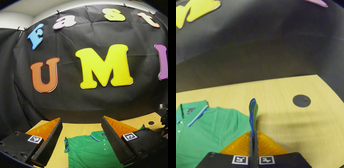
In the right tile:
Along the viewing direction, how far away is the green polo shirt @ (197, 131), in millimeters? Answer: I'd estimate 192 millimeters.
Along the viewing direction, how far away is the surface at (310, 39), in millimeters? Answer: I'd estimate 276 millimeters.
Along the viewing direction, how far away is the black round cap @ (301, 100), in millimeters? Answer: I'd estimate 262 millimeters.
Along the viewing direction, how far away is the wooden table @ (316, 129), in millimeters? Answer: I'd estimate 174 millimeters.
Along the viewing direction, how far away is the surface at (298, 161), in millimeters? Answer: I'd estimate 47 millimeters.
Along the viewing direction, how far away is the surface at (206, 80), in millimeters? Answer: I'd estimate 372 millimeters.
